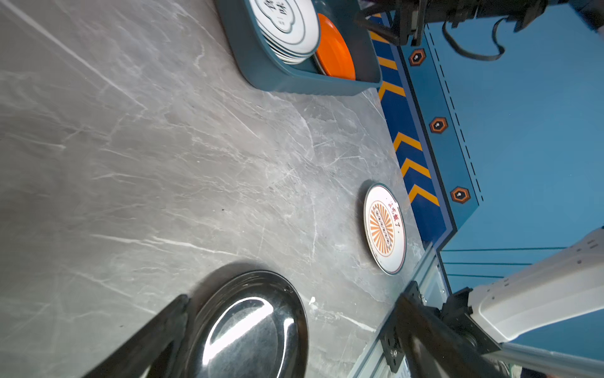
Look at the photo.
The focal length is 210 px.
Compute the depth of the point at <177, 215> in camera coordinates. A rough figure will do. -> 21 cm
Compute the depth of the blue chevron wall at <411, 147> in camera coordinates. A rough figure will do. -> 67 cm
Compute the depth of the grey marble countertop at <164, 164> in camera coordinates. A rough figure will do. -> 21 cm
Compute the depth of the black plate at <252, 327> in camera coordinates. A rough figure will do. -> 23 cm
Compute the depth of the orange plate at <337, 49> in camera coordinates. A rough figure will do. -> 47 cm
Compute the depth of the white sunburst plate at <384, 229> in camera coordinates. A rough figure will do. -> 47 cm
